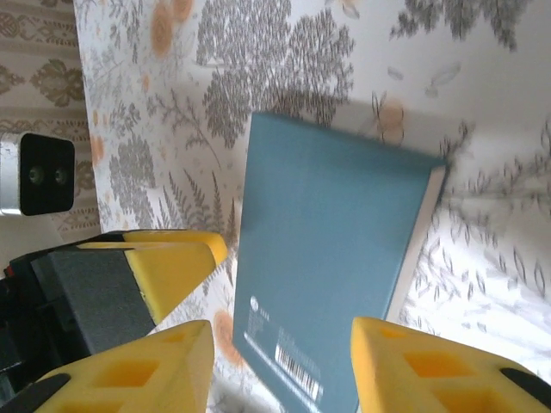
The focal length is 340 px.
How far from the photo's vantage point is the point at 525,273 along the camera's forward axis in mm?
98

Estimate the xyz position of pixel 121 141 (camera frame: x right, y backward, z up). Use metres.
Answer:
(-0.172, -0.369, 0.071)

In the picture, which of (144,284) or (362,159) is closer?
(362,159)

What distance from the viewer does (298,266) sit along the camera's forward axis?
152 millimetres

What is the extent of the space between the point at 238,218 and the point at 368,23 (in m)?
0.129

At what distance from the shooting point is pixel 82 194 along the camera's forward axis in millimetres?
547

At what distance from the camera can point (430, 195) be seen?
10.7cm

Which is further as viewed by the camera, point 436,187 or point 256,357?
point 256,357

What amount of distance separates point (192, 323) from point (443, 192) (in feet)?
0.294

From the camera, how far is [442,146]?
111 mm

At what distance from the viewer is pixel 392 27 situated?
0.118 meters

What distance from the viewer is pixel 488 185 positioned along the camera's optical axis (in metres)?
0.102

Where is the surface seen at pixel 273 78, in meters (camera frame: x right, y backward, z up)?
(-0.002, -0.169, 0.064)

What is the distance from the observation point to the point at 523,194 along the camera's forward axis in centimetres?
9.6

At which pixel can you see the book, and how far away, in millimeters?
(327, 259), 138 millimeters

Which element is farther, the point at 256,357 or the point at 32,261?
the point at 256,357

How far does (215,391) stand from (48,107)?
47.7cm

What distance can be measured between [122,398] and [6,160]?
0.157 meters
